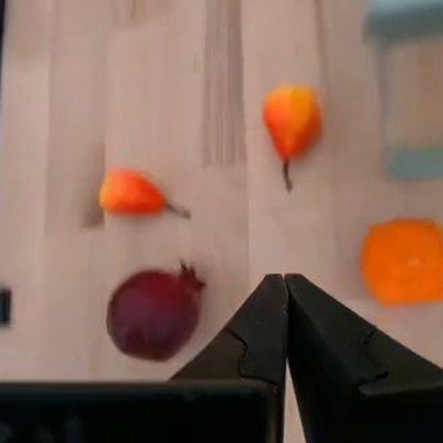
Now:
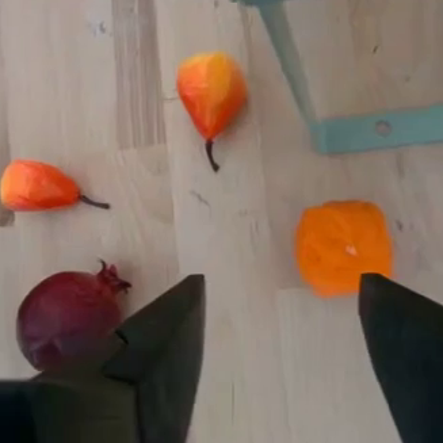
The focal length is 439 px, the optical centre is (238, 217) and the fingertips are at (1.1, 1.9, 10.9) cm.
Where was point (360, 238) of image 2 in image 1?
[423, 252]
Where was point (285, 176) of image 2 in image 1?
[352, 195]
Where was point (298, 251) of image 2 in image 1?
[363, 262]
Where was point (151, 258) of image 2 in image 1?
[224, 262]
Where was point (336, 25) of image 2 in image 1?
[410, 68]
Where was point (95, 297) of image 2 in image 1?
[178, 294]
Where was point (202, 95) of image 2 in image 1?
[284, 122]
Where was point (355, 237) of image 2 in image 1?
[418, 252]
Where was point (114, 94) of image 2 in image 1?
[201, 120]
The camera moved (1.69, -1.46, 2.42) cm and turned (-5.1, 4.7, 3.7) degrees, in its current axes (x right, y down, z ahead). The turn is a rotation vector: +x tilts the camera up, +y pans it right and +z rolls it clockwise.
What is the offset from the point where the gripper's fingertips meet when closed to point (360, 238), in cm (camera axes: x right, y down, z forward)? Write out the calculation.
Same point in image 1: (423, 252)
Lens distortion: small
Corrected for the turn = (423, 252) rotated by (5.1, -4.7, -3.7) degrees = (382, 202)
Disparity in y = 202 − 238 = -36 px
Pixels from centre = 202 − 217 = -15 px
Depth = (focal length × move down − pixels from centre × move ahead) ÷ disparity = (439 × (-1.46) − (-15) × 2.42) ÷ (-36) = (-640.94 − (-36.3)) ÷ (-36) = -604.64 ÷ (-36) = 16.8 cm
Right of the camera = (x − centre x) × depth ÷ focal length = (360 − 238) × 16.8 ÷ 439 = 4.7 cm
Down from the camera = (y − centre y) × depth ÷ focal length = (238 − 217) × 16.8 ÷ 439 = 0.8 cm
From the fingertips = (right, down, depth) − fingertips = (4.7, 0.8, 16.8) − (1.1, 1.9, 10.9) = (3.6, -1.1, 5.9) cm
Would the fingertips close on that exact spot? no
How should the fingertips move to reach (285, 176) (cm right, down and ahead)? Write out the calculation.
Same point in image 1: (352, 195)
Lens distortion: small
Corrected for the turn = (352, 195) rotated by (5.1, -4.7, -3.7) degrees = (312, 150)
Disparity in x = 312 − 285 = 27 px
Pixels from centre = 312 − 238 = 74 px
Depth = (focal length × move right − pixels from centre × move ahead) ÷ disparity = (439 × 1.69 − 74 × 2.42) ÷ 27 = (741.91 − 179.08) ÷ 27 = 562.83 ÷ 27 = 20.8 cm
Right of the camera = (x − centre x) × depth ÷ focal length = (285 − 238) × 20.8 ÷ 439 = 2.2 cm
Down from the camera = (y − centre y) × depth ÷ focal length = (176 − 217) × 20.8 ÷ 439 = -1.9 cm
From the fingertips = (right, down, depth) − fingertips = (2.2, -1.9, 20.8) − (1.1, 1.9, 10.9) = (1.1, -3.8, 9.9) cm
Would the fingertips close on that exact spot? no
